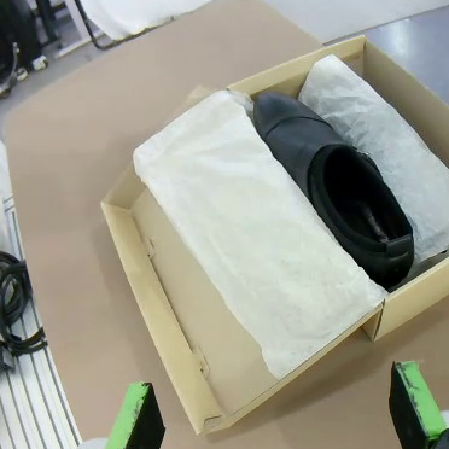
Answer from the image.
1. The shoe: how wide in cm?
7
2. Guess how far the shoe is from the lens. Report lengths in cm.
43
